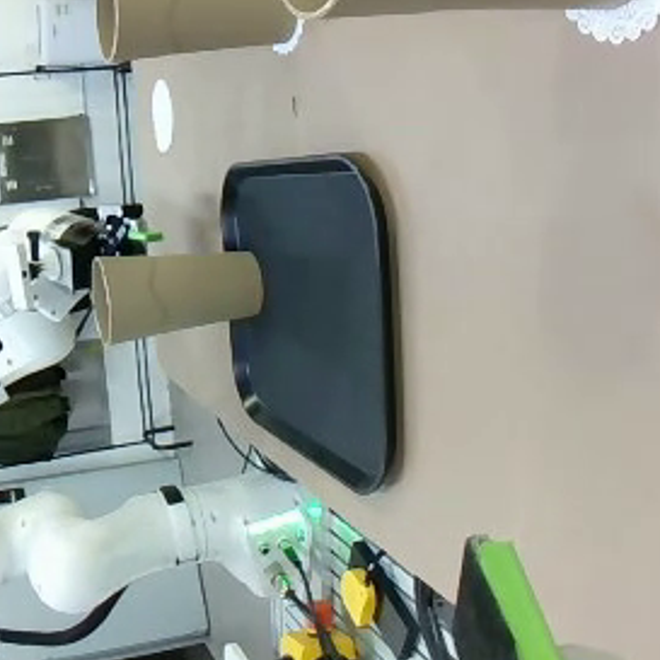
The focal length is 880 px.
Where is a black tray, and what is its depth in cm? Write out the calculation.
Location: (317, 354)
Endpoints: (300, 160), (323, 468)
Size in the image = √((323 − 300)² + (468 − 160)²) = 309 px
True size ≈ 26.3 cm
Distance from the camera = focal length × true size / size in the image = 880 × 26.3 / 309 = 74.9 cm
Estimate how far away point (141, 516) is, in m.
1.16
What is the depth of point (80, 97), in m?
4.54
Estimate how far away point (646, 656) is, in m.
0.39
